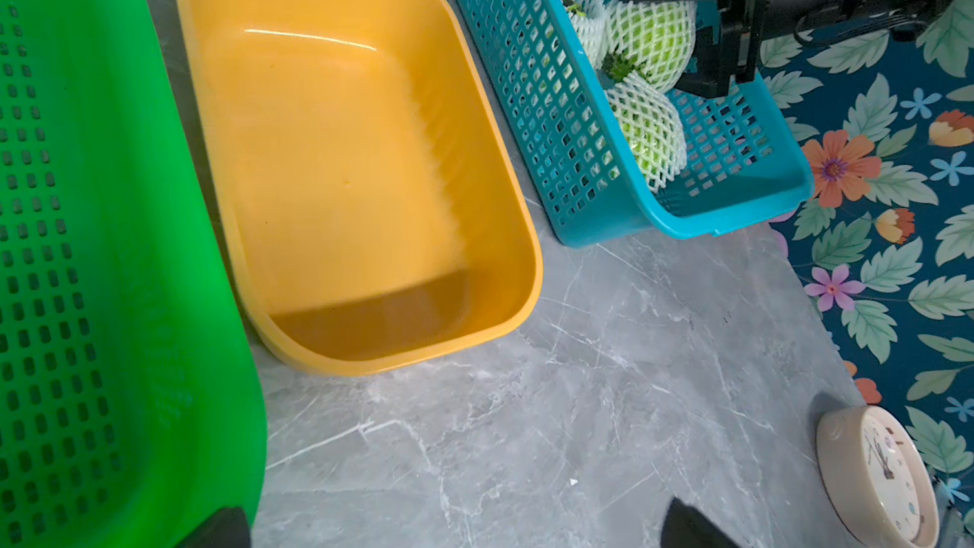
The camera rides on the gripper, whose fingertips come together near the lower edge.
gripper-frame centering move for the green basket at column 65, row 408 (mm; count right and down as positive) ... -168, 38
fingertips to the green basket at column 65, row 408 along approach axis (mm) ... 78
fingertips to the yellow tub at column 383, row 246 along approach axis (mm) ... 198
